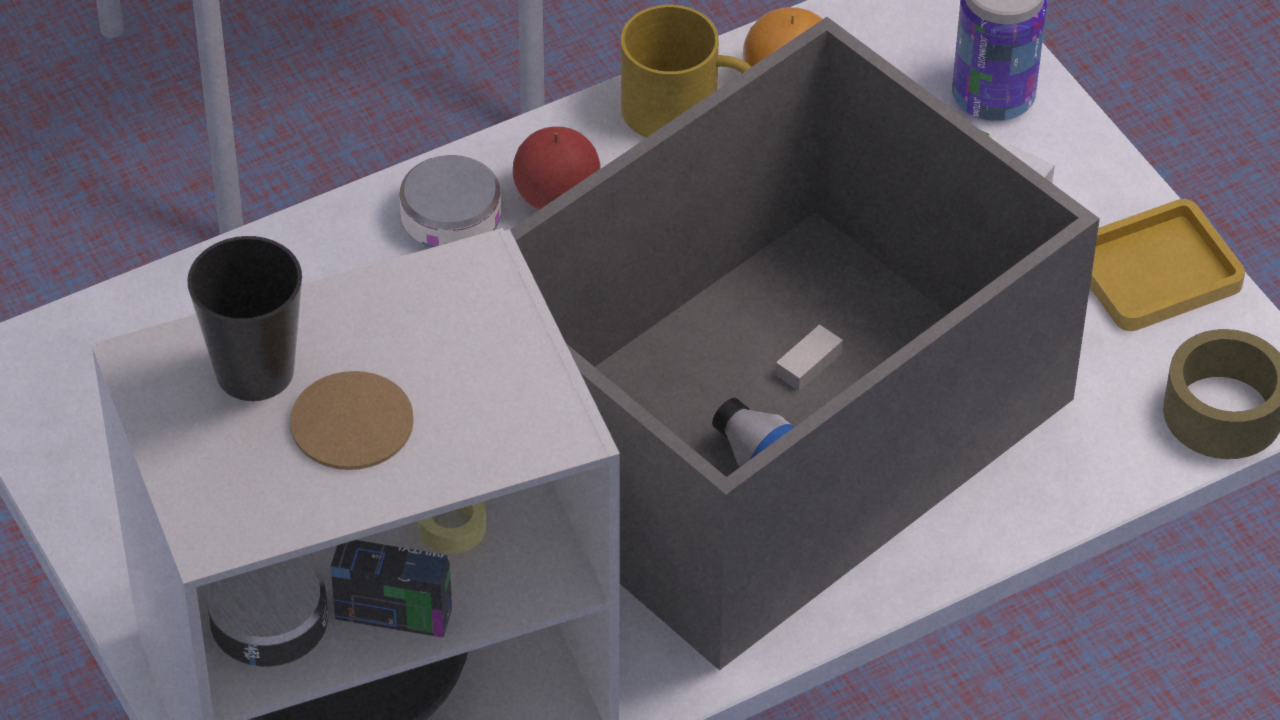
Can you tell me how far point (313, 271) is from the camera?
3230mm

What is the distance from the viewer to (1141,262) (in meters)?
3.238

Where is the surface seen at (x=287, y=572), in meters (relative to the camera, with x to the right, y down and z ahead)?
(-0.253, 0.153, 2.763)

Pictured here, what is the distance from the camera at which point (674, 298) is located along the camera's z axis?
3.188 meters

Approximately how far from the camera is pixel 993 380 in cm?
301.3

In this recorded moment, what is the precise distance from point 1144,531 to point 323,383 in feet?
2.457

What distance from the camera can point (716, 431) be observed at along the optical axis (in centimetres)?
311.7

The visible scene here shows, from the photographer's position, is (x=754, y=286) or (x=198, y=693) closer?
(x=198, y=693)

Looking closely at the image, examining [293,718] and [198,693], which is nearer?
[198,693]

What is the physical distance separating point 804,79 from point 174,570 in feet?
2.538

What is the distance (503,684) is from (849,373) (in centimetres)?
42.0

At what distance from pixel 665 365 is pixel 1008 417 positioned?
290mm

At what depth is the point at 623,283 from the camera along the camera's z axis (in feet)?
10.216

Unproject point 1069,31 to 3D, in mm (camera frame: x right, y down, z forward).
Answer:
(517, -395, 4632)

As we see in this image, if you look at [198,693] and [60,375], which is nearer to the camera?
[198,693]

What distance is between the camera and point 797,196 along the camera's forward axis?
3.235m

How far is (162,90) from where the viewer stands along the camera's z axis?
14.960 ft
